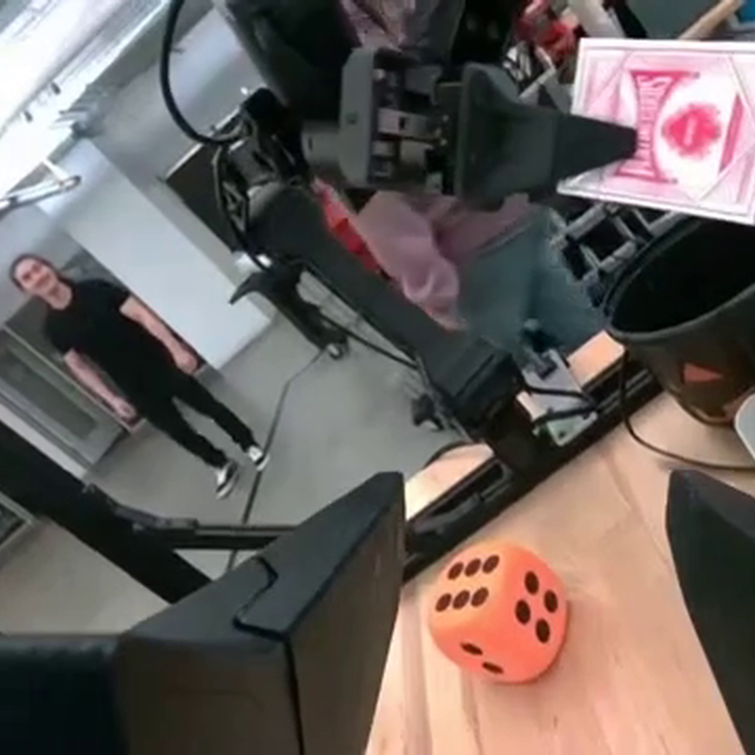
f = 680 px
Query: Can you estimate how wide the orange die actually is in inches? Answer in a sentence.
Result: My estimate is 4.1 inches.
